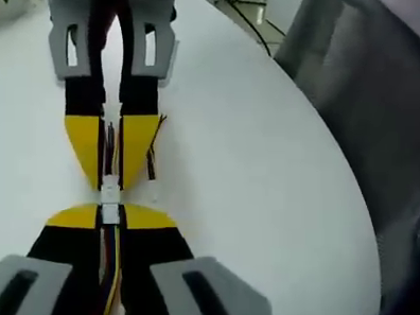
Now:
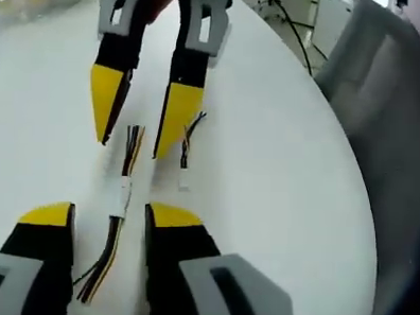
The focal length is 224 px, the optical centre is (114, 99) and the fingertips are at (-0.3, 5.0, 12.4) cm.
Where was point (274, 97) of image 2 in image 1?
[234, 85]
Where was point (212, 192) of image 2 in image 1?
[185, 196]
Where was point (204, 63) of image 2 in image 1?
[154, 86]
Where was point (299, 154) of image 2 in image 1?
[270, 140]
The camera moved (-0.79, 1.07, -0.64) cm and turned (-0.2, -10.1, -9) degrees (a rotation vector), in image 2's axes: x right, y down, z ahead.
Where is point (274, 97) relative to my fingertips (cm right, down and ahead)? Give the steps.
In image 1: (234, 85)
Lens distortion: too large to triangulate
Estimated depth ≈ 22.6 cm
Right of the camera ≈ 19.8 cm
Down from the camera ≈ -0.3 cm
From the fingertips = (right, down, depth) − fingertips = (19.8, -0.3, 22.6) − (-0.3, 5.0, 12.4) = (20.1, -5.3, 10.2) cm
Would closing now pinch that exact spot? no
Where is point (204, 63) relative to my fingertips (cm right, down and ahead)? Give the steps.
In image 1: (154, 86)
Lens distortion: too large to triangulate
Estimated depth ≈ 13.0 cm
Right of the camera ≈ 5.6 cm
Down from the camera ≈ -2.3 cm
From the fingertips = (right, down, depth) − fingertips = (5.6, -2.3, 13.0) − (-0.3, 5.0, 12.4) = (5.9, -7.3, 0.6) cm
Would closing now pinch that exact spot? no
